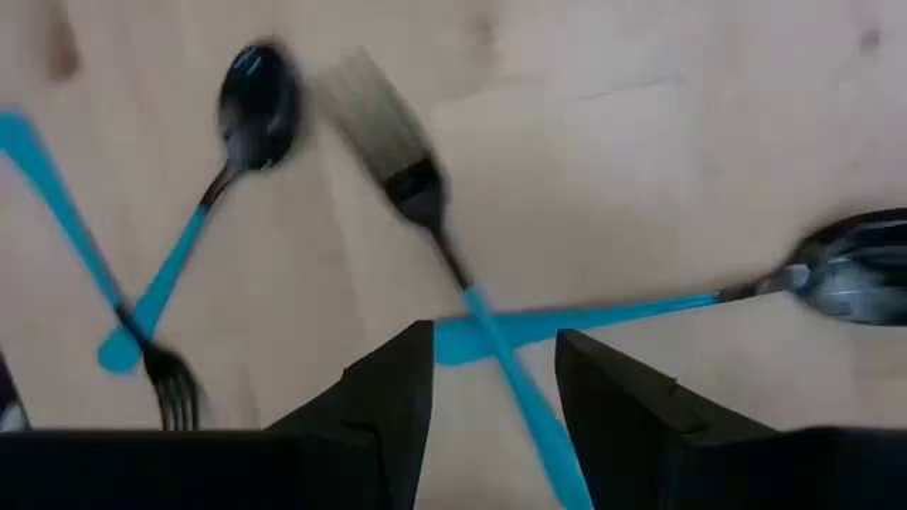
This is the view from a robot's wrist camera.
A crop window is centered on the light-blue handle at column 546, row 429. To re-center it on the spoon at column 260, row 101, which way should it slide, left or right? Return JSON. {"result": "left"}
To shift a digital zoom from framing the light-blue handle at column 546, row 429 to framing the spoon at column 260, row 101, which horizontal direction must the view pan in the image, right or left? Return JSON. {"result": "left"}
